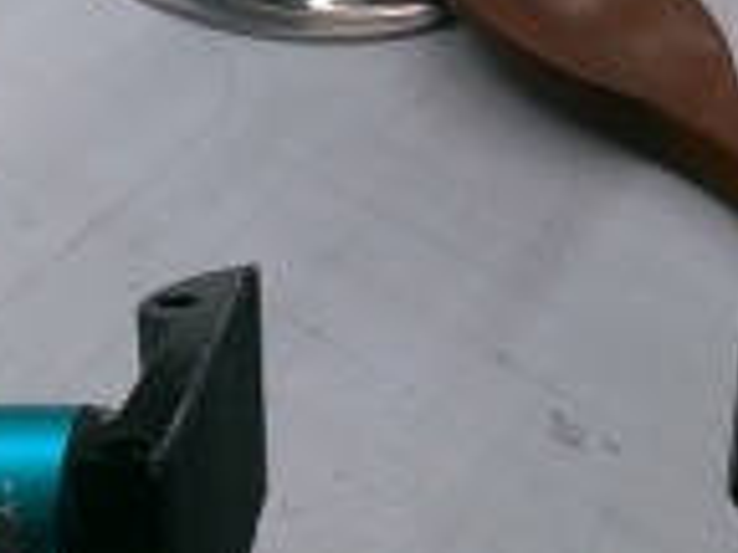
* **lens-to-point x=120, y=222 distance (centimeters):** 25
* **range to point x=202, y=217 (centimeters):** 26
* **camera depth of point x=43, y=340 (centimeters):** 23
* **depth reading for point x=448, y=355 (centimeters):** 24
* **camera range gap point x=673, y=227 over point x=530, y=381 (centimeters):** 4
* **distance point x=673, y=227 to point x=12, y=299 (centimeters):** 15
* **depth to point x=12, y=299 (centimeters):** 24
